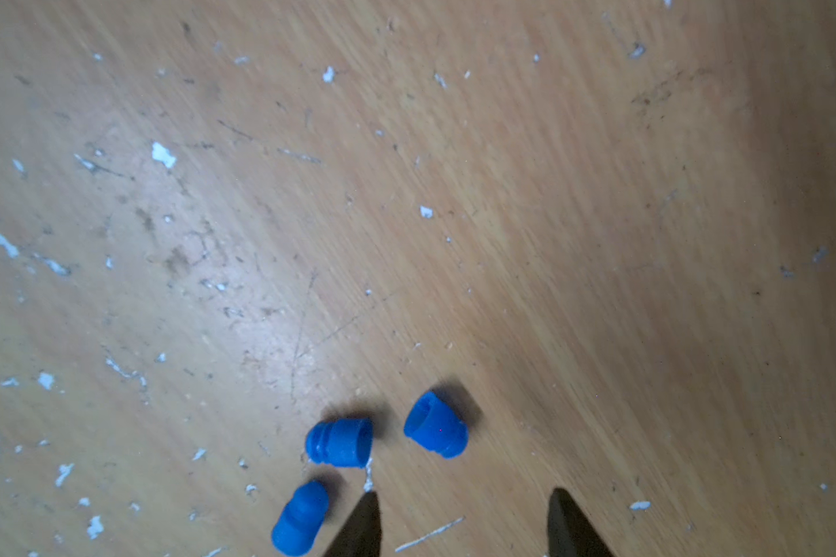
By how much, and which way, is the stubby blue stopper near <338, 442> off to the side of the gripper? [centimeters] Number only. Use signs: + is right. -4.0
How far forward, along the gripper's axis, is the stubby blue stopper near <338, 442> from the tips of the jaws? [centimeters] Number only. 3.3
